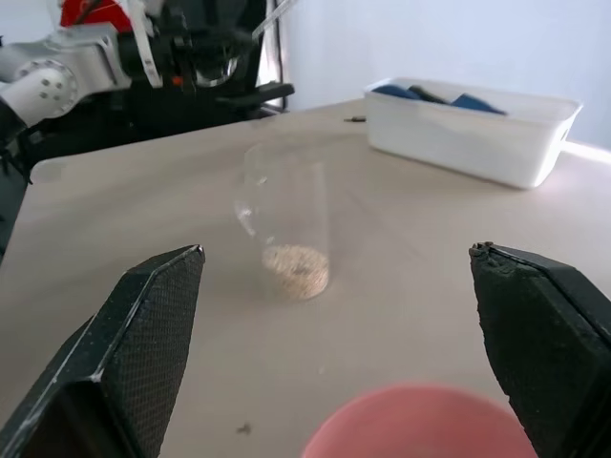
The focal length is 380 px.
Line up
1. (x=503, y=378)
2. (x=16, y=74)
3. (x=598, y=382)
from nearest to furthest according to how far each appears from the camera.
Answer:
(x=598, y=382) < (x=503, y=378) < (x=16, y=74)

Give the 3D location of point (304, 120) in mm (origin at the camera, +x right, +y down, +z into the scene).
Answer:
(6, -208, 725)

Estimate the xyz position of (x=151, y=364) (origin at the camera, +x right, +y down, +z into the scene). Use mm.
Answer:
(-27, 24, 67)

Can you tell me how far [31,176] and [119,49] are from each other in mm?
295

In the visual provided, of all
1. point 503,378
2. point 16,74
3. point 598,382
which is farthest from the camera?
point 16,74

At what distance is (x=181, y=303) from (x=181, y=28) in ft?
1.160

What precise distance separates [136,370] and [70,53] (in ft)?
1.259

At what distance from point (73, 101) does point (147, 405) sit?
1.263 feet

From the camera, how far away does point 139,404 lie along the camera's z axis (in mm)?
62

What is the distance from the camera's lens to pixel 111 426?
0.057m

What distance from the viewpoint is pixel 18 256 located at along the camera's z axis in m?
0.360

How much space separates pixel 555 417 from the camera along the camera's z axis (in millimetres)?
66

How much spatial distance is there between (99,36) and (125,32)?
2.4cm

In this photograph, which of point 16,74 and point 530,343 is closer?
point 530,343

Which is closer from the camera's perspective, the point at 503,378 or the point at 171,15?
the point at 503,378

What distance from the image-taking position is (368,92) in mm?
525

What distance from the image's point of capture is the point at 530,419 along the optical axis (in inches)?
2.85

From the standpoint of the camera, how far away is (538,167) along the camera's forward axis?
42.2cm

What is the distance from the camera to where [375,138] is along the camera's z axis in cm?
55.3

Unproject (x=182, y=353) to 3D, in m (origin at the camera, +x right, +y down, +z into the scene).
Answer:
(-0.026, 0.027, 0.082)

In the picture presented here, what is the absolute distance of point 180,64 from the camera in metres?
0.368

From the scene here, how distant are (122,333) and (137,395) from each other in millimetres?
11
